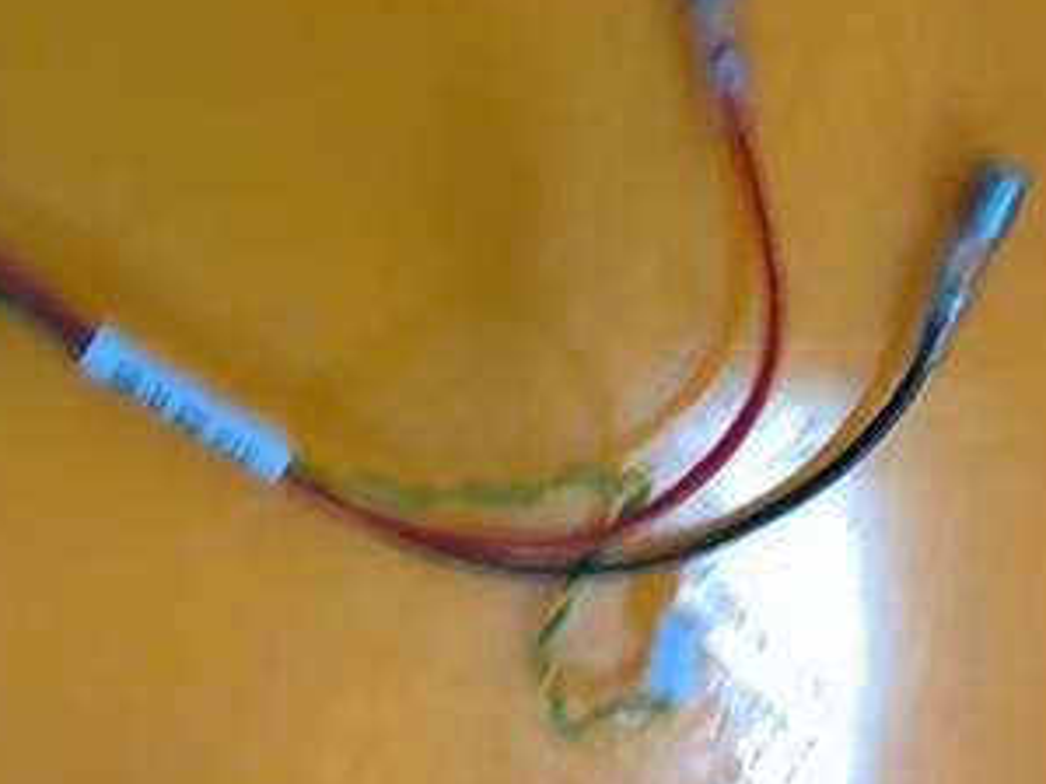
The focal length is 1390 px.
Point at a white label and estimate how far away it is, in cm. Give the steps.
Position in the image: (159, 390)
Edges: (87, 346), (289, 465)
Apparent span = √((289 - 87)² + (465 - 346)²) = 234 px
Physical span ≈ 2.5 cm
Depth = focal length × physical span / apparent span = 1390 × 2.5 / 234 = 14.9 cm
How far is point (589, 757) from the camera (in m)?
0.159
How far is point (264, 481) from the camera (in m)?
0.149
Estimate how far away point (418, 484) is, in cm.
15.0
